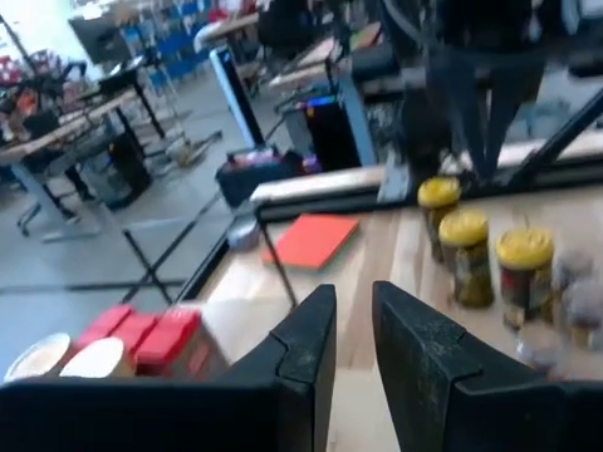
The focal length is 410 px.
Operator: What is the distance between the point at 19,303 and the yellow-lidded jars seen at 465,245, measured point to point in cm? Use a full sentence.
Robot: Between the point at 19,303 and the yellow-lidded jars seen at 465,245, the distance is 328 cm.
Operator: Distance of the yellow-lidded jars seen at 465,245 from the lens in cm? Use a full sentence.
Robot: Relative to the camera, the yellow-lidded jars seen at 465,245 sit at a depth of 42 cm.
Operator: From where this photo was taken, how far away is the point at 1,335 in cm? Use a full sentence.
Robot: The estimated depth of the point at 1,335 from the camera is 257 cm.
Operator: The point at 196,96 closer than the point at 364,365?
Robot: No
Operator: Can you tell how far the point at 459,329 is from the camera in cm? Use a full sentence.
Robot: The camera is separated from the point at 459,329 by 7 cm.
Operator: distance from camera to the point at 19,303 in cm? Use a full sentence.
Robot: The distance between the camera and the point at 19,303 comes out to 286 cm.
